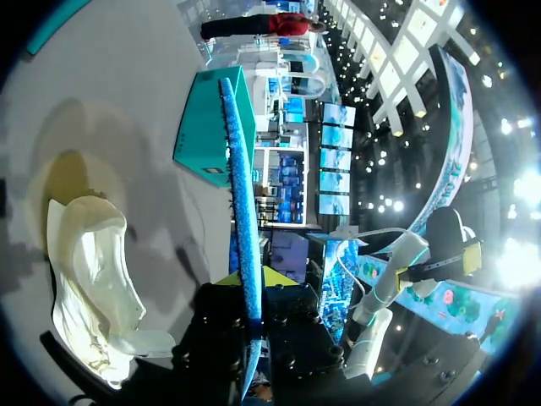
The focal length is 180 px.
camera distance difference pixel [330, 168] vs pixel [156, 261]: 251.0 in.
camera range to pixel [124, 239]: 9.3 in.
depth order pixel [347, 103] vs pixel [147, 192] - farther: Pixel [347, 103].
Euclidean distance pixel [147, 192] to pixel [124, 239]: 4.3 in.
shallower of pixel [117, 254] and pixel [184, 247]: Pixel [117, 254].
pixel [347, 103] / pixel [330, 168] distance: 126.3 in.
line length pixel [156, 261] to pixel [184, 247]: 5.4 in.
